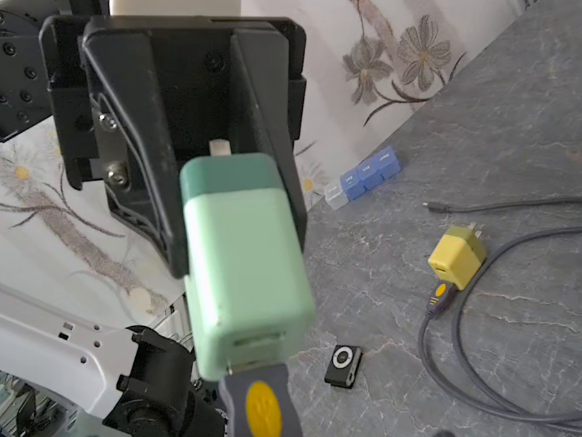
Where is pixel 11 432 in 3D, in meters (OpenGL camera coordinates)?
(-0.521, -0.372, -0.774)

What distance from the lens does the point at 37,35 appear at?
0.710 feet

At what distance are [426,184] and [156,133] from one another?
508mm

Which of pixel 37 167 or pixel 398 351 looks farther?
pixel 37 167

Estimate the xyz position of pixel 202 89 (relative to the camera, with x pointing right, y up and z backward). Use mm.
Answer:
(-32, 43, -154)

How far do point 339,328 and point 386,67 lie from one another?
44.3 centimetres

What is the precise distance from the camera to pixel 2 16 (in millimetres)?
215

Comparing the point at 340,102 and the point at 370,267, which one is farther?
the point at 340,102

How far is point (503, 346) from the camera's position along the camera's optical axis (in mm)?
384

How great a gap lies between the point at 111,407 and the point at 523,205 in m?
0.44

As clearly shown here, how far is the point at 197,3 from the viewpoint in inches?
6.18

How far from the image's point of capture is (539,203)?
0.46 m

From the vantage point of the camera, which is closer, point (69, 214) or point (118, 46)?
point (118, 46)

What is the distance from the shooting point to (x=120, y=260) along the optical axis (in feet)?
2.35

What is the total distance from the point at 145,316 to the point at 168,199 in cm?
70.9

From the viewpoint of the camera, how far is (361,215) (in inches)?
24.46

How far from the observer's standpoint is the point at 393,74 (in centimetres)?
75.7

